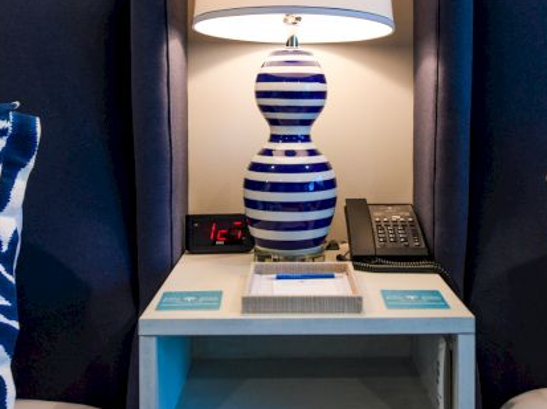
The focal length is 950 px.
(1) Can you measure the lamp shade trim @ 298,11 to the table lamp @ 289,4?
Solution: About 0.02m.
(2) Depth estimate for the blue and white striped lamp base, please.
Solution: About 1.79m.
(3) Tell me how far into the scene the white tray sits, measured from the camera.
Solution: About 1.64m.
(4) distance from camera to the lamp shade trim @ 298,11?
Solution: About 1.67m.
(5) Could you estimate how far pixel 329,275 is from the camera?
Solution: About 1.72m.
